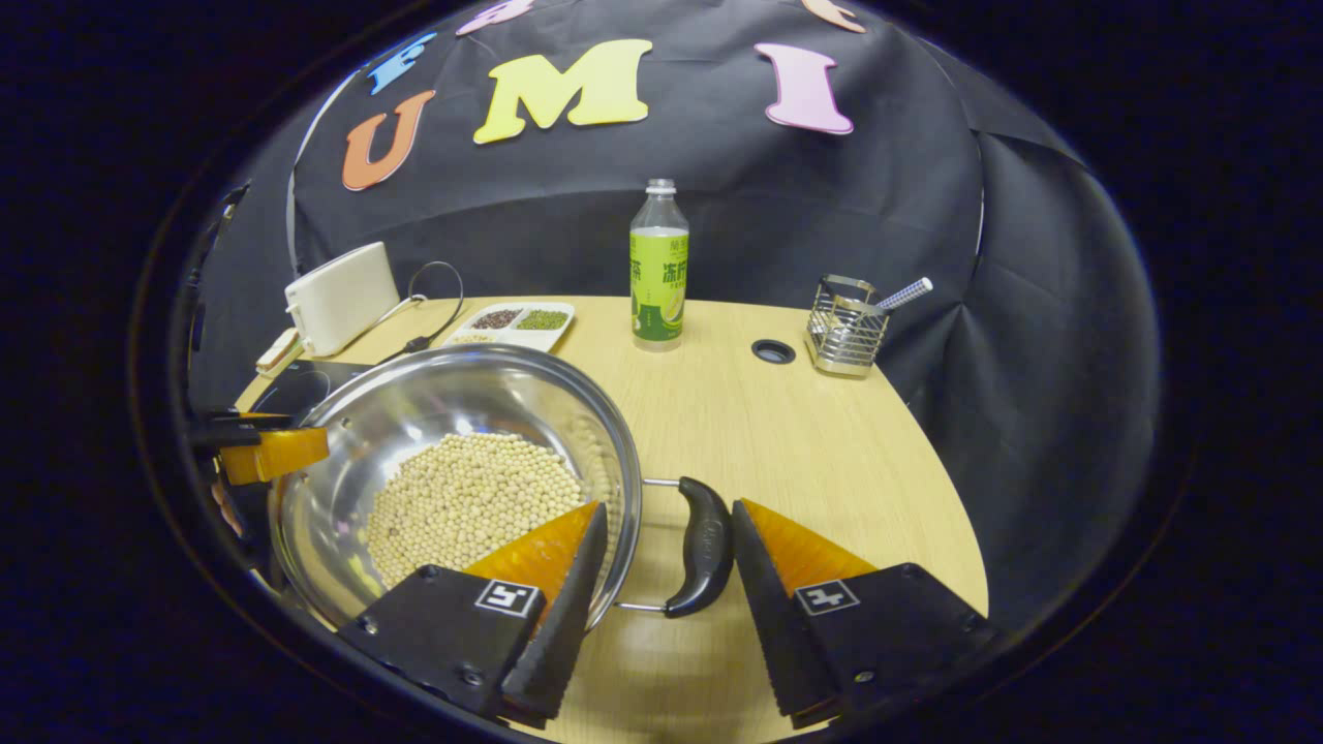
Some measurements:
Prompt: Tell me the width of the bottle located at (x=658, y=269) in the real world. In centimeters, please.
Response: About 6.1 cm

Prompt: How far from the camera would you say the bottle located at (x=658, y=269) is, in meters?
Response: About 0.326 m

